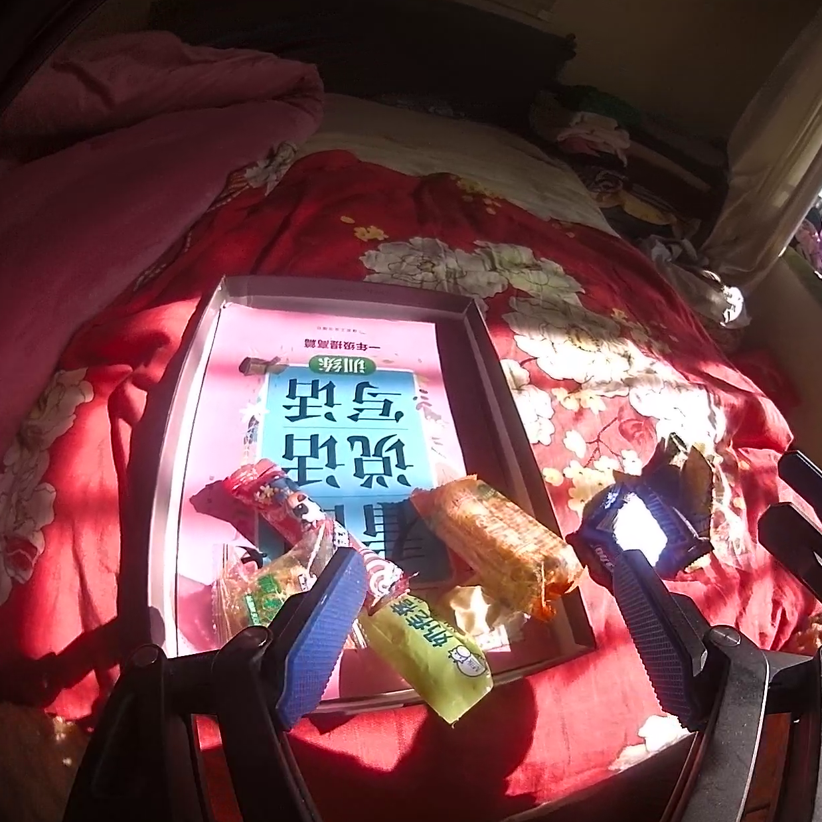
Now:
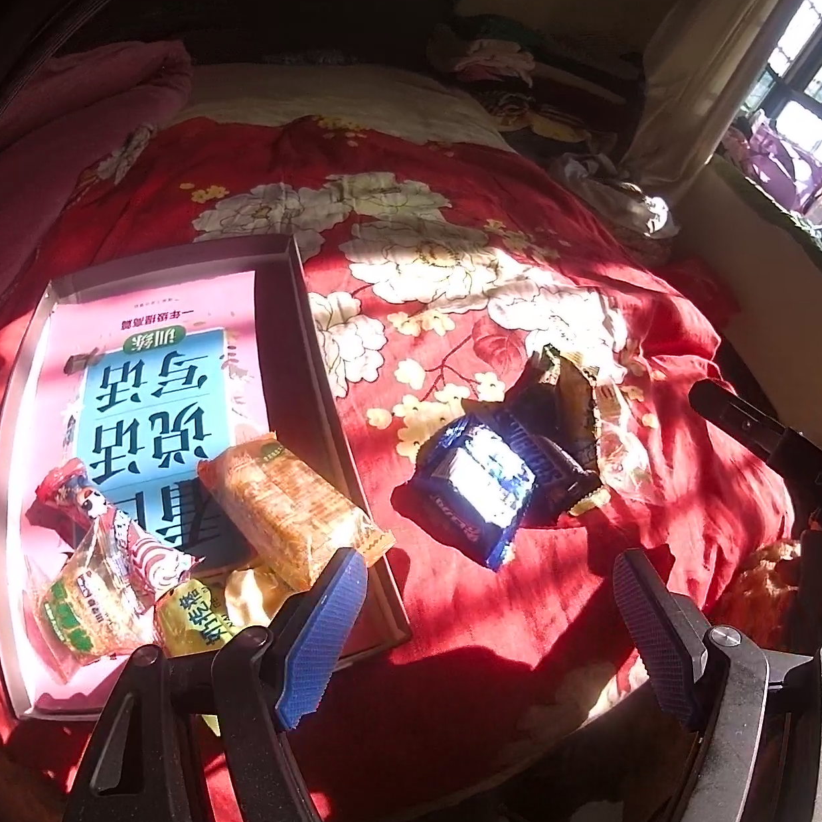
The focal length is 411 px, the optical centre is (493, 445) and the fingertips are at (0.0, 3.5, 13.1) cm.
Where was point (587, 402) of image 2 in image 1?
[708, 484]
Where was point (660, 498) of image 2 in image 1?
[748, 565]
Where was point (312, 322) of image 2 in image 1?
[505, 387]
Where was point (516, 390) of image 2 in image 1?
[651, 468]
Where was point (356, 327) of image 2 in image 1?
[528, 395]
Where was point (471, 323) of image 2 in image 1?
[617, 407]
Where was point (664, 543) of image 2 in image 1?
[747, 600]
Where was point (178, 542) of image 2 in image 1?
[382, 556]
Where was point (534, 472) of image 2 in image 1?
[666, 535]
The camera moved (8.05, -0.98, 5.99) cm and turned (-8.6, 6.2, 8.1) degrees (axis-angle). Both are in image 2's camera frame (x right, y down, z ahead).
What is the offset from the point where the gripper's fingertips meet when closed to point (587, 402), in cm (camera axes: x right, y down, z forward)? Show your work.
Same point in image 1: (708, 484)
Lens distortion: too large to triangulate
Depth ≈ 25.7 cm
Right of the camera = (x − centre x) × depth ÷ focal length = (587 − 493) × 25.7 ÷ 411 = 5.9 cm
Down from the camera = (y − centre y) × depth ÷ focal length = (402 − 445) × 25.7 ÷ 411 = -2.7 cm
From the fingertips = (right, down, depth) − fingertips = (5.9, -2.7, 25.7) − (0.0, 3.5, 13.1) = (5.9, -6.2, 12.6) cm
Between the fingers? no
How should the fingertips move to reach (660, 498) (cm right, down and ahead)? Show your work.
Same point in image 1: (748, 565)
Lens distortion: too large to triangulate
Depth ≈ 28.5 cm
Right of the camera ≈ 12.3 cm
Down from the camera ≈ 3.9 cm
From the fingertips = (right, down, depth) − fingertips = (12.3, 3.9, 28.5) − (0.0, 3.5, 13.1) = (12.3, 0.4, 15.4) cm
Between the fingers? no
